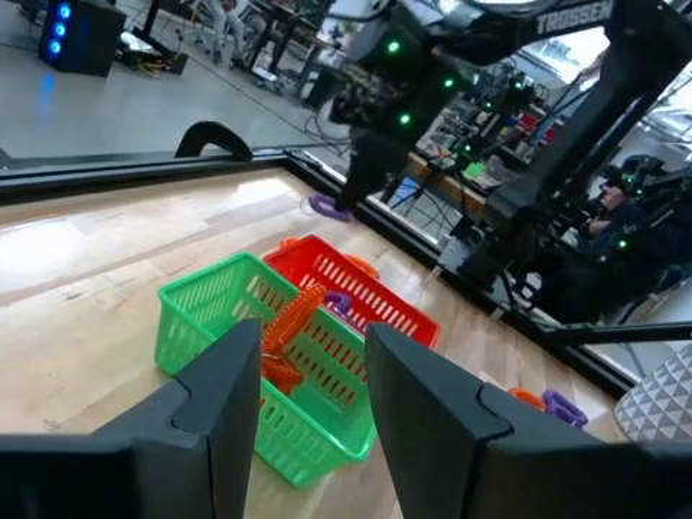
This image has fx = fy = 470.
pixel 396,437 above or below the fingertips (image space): Below
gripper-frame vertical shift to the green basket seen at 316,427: Down 4.4 inches
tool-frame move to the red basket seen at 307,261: Right 0.6 inches; down 3.9 inches; forward 13.3 inches
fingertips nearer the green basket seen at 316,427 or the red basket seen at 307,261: The green basket
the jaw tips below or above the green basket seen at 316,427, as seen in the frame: Above
